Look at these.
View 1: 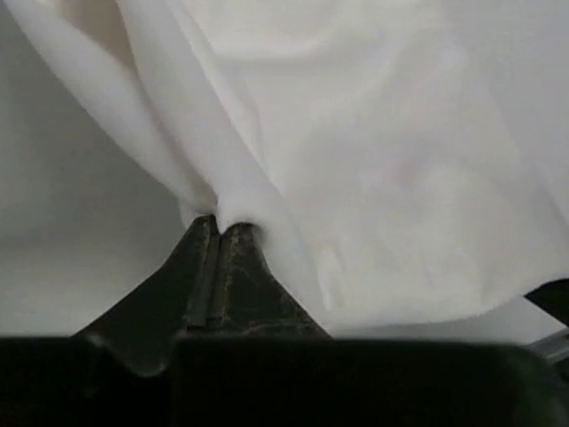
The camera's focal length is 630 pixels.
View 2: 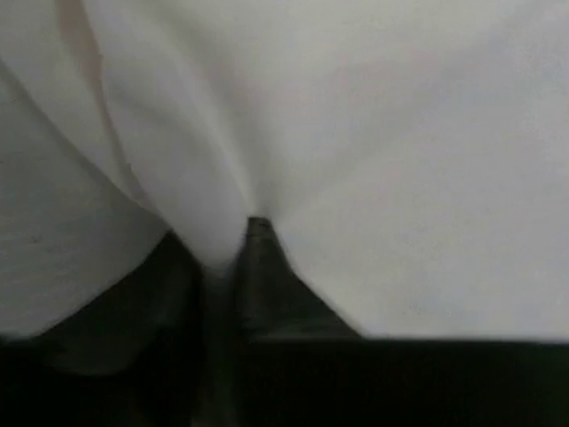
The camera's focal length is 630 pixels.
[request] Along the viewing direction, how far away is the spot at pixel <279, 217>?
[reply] 15.0 cm
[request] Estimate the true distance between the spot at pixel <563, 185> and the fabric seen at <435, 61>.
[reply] 6.4 cm
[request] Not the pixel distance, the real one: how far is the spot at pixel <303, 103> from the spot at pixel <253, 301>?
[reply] 6.1 cm
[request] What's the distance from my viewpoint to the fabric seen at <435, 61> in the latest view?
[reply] 15.6 cm
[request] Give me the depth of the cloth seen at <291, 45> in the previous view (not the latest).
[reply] 29.0 cm
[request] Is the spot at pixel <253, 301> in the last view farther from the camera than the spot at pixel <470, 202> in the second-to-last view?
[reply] nope
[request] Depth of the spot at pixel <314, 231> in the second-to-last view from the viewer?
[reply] 24.1 cm
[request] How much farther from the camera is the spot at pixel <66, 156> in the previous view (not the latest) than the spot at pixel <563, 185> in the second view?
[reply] 7.0 cm
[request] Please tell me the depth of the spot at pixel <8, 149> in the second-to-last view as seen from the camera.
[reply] 24.5 cm
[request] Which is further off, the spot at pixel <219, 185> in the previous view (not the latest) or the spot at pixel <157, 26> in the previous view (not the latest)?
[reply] the spot at pixel <157, 26> in the previous view (not the latest)
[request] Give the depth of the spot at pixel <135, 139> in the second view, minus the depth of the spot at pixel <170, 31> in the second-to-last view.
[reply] -5.9 cm
